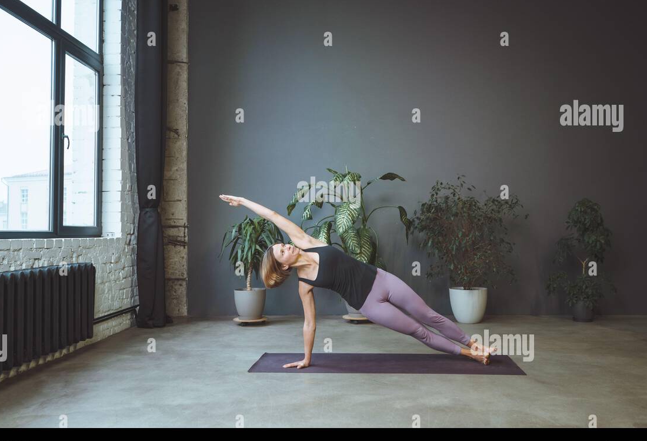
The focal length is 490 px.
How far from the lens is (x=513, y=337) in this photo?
4.39 meters

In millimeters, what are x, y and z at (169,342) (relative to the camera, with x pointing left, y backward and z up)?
(1344, -4327, -1069)

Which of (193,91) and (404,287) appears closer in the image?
(404,287)

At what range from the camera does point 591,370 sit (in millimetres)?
3318

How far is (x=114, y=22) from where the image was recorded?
5098 millimetres

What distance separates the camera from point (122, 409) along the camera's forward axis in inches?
102

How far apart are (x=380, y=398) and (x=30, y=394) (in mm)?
2013

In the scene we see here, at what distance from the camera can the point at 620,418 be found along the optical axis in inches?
93.9

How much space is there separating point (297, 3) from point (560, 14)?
3112 millimetres

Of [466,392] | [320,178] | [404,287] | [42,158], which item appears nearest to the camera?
[466,392]

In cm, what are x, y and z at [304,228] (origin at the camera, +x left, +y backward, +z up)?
(22, -580, -9)

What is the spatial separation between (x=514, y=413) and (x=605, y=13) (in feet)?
17.3

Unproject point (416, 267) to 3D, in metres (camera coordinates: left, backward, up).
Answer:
(-1.09, -5.73, -0.55)

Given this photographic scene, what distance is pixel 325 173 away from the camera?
19.0 feet

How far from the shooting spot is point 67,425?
236 centimetres

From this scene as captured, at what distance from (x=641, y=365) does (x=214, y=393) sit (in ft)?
9.49

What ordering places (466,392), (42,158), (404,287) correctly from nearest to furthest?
1. (466,392)
2. (404,287)
3. (42,158)

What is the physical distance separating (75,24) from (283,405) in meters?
4.28

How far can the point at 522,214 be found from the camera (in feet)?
18.7

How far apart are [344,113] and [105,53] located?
2.65m

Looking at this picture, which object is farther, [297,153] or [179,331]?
[297,153]

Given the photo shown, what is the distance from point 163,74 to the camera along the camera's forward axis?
5.58m

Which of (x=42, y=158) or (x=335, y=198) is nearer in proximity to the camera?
(x=42, y=158)
